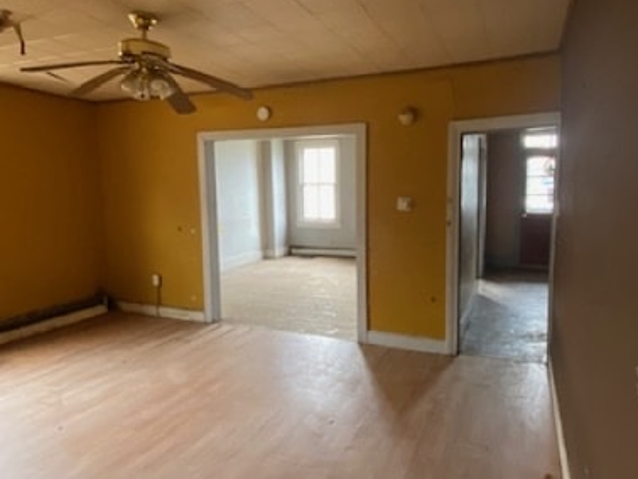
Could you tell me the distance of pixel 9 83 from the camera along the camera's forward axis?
4197mm

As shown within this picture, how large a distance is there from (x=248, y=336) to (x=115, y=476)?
6.84 feet

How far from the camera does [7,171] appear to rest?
4.31m

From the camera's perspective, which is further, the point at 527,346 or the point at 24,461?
the point at 527,346

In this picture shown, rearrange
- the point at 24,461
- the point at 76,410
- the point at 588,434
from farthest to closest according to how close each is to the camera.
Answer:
the point at 76,410, the point at 24,461, the point at 588,434

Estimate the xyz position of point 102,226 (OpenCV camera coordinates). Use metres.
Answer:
(-2.37, -0.15, 5.26)

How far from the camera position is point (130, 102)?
489 cm

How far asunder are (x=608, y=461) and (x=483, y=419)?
1.58 metres

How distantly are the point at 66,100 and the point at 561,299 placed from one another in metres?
4.83

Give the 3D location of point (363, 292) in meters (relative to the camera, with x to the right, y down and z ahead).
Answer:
(0.40, 0.46, 4.02)

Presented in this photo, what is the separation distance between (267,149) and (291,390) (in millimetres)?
5945

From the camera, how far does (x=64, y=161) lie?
4815mm

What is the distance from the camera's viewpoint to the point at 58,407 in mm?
3081

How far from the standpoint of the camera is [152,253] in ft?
16.6

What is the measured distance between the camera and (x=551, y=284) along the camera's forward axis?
330cm

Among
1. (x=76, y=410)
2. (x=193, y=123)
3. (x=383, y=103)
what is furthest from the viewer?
(x=193, y=123)

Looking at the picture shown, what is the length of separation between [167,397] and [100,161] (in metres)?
3.09

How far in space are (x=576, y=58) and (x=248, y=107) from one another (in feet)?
9.52

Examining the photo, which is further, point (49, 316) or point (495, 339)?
point (49, 316)

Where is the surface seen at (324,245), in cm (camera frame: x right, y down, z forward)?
(14, 9, 876)

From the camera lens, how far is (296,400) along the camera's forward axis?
10.0 ft

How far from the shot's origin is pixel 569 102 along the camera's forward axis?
2.50 m

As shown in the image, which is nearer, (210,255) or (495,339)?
(495,339)
